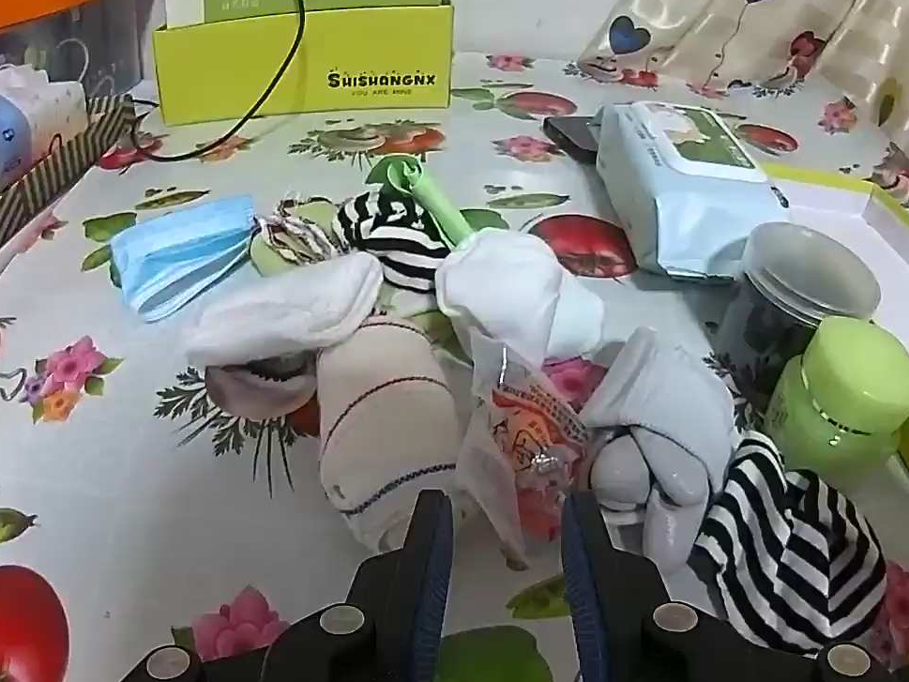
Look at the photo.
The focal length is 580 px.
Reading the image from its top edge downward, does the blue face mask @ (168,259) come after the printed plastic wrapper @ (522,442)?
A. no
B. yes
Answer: A
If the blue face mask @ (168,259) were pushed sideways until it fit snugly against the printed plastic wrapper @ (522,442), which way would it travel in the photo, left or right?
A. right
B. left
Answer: A
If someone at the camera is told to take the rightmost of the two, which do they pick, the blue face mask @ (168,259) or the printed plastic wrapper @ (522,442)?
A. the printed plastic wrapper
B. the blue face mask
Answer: A
